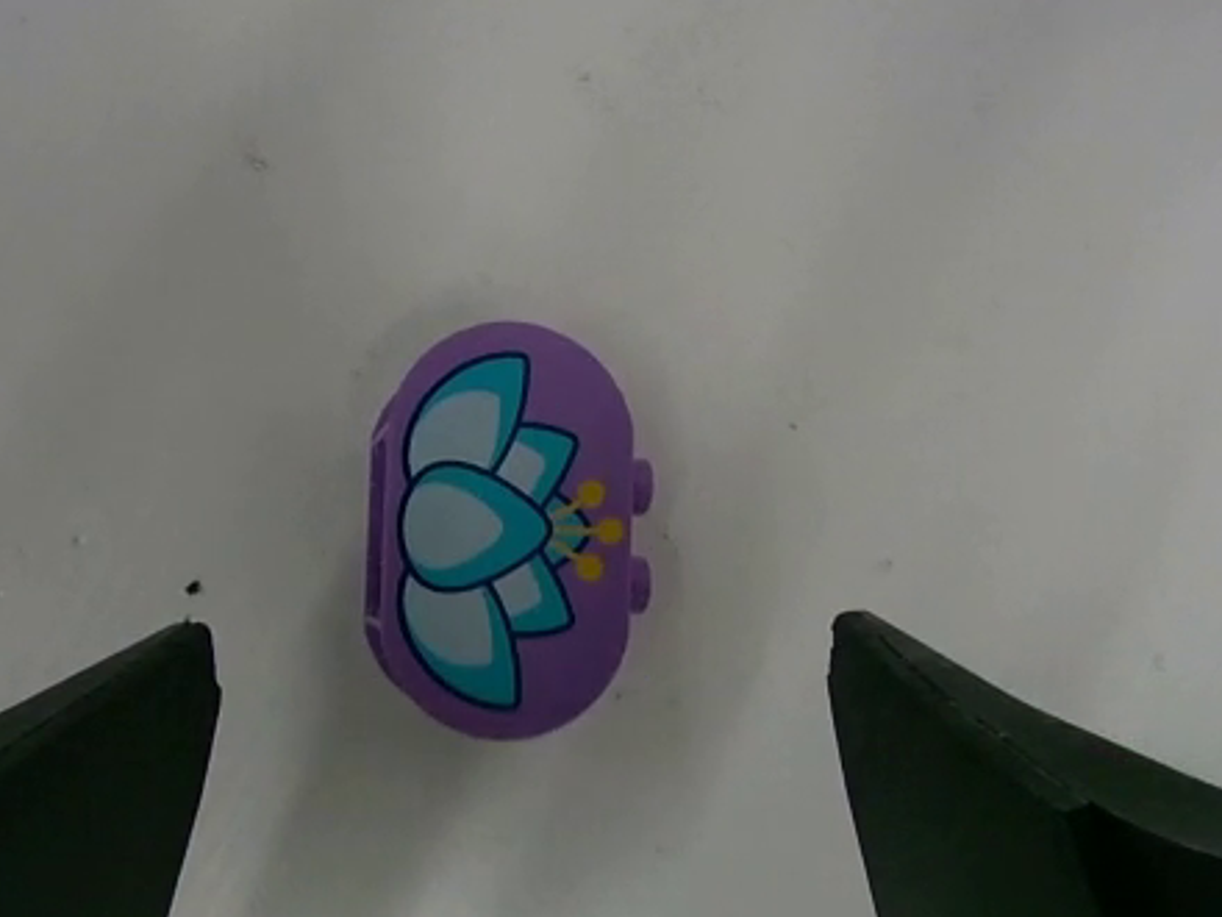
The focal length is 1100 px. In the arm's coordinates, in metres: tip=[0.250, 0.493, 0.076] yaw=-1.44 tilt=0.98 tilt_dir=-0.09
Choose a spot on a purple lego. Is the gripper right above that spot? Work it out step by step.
Purple lego: at (509, 579)
Going straight down, the gripper lands at: (497, 642)
Offset right in the picture ≈ 0.002 m
Offset up in the picture ≈ 0.009 m
Picture right, in the arm's axes = (cos(yaw), sin(yaw)) = (cos(-1.44), sin(-1.44)) = (0.130, -0.991)
Picture up, in the arm's axes = (-sin(yaw), cos(yaw)) = (0.991, 0.130)
Move = offset right × picture right + offset up × picture up = 0.002 × (0.130, -0.991) + 0.009 × (0.991, 0.130) = (0.009, -0.001) m
New position = tip + move = (0.250, 0.493) + (0.009, -0.001) = (0.259, 0.492) m
Length of the move = √(0.009² + (-0.001)²) = 0.009 m
Lined up (within 0.02 m)? 0.009 < 0.02, so yes
